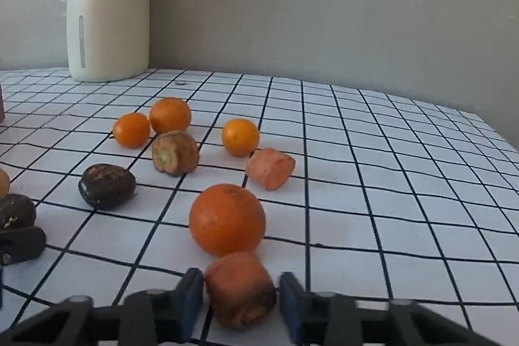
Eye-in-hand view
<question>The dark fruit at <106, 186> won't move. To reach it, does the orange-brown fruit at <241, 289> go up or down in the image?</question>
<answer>up</answer>
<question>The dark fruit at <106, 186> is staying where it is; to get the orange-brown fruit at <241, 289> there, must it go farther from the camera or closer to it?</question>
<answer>farther</answer>
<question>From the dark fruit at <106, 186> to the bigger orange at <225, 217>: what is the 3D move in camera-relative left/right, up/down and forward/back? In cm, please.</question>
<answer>right by 8.1, down by 1.8, back by 3.6</answer>
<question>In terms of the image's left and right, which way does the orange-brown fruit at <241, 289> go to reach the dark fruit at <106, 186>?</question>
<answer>left</answer>
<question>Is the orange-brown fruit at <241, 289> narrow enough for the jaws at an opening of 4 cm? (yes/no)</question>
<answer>yes</answer>
